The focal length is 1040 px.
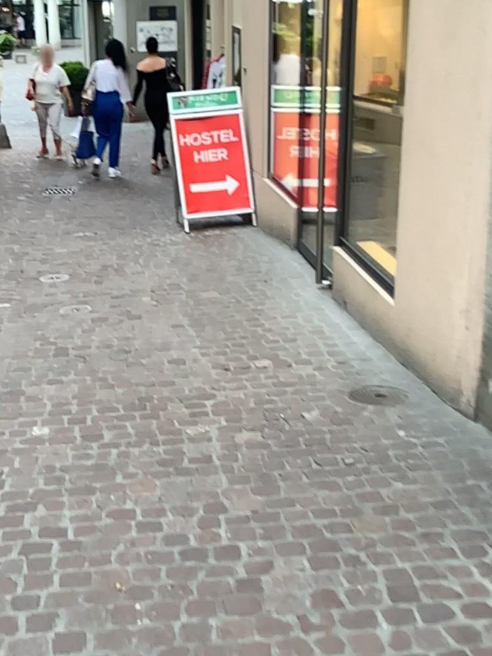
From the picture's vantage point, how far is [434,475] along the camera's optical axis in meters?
3.79

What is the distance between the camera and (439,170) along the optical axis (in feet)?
14.9

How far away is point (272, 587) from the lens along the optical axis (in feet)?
9.90

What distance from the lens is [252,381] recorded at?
4845 millimetres

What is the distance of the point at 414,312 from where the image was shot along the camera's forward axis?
16.0 ft

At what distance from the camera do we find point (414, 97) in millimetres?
4623

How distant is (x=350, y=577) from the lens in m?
3.07

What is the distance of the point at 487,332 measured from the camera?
4.05m

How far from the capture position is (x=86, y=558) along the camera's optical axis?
3.21 meters

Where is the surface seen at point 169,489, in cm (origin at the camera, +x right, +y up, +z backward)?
(-27, -58, -372)
